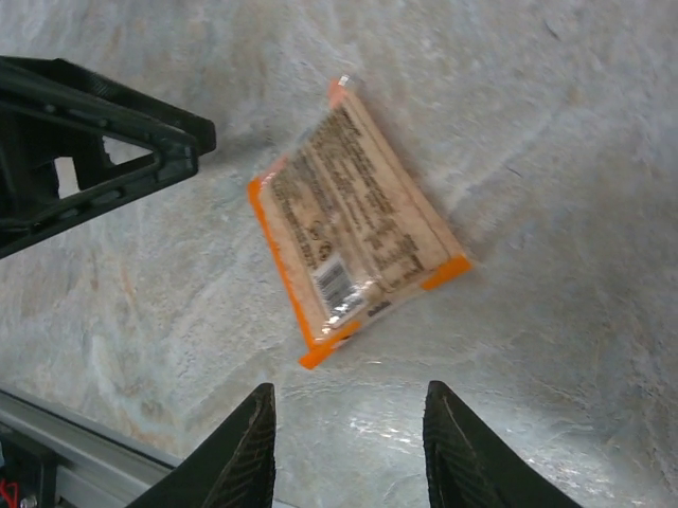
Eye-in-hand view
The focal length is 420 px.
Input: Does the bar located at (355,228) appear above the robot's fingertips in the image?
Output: Yes.
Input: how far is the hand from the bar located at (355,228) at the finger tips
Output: 8.0 cm.
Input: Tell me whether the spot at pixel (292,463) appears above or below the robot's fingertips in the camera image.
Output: Below.
